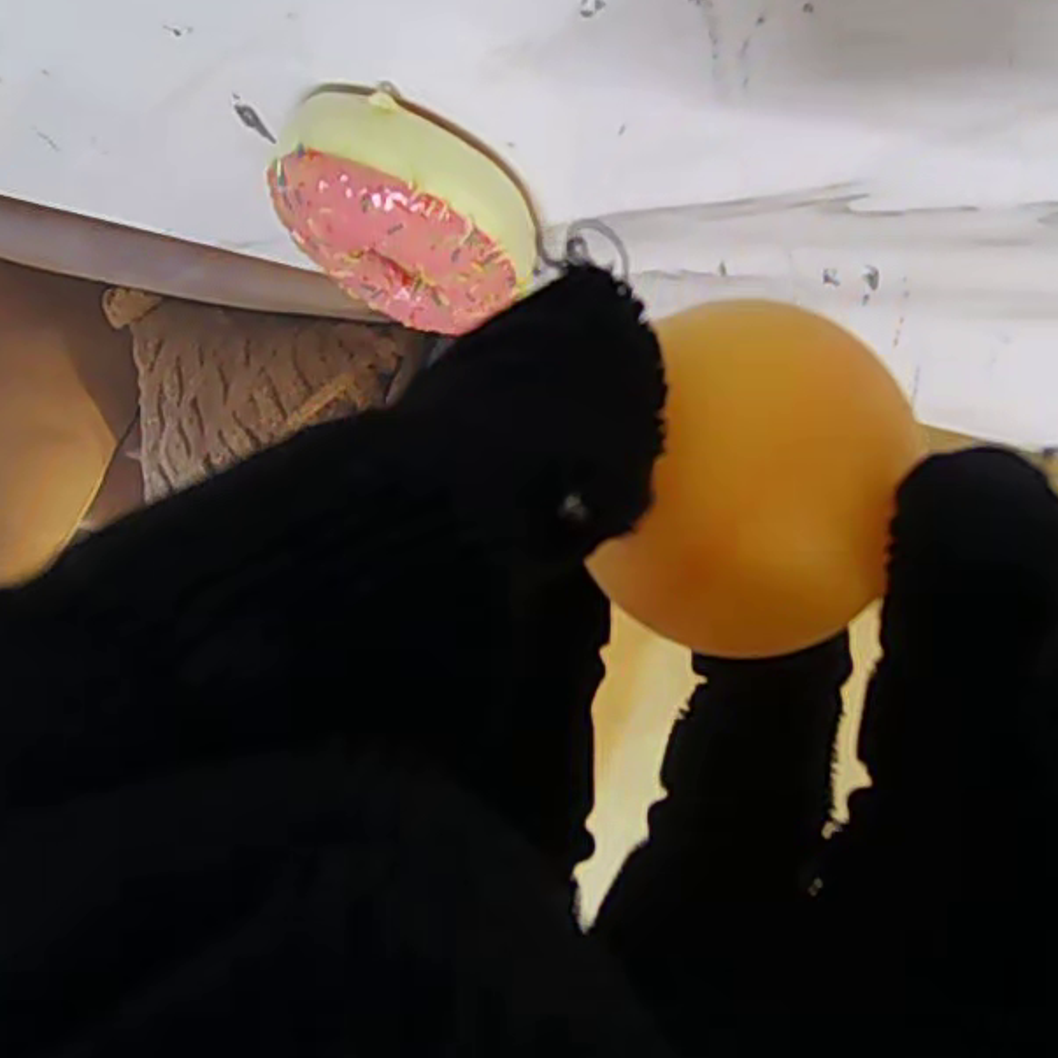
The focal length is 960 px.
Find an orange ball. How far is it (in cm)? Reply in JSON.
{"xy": [744, 569], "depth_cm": 11.4}
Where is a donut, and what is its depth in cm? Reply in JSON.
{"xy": [402, 209], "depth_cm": 26.4}
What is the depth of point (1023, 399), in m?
0.32
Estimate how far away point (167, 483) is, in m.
0.54
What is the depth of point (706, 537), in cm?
11.3
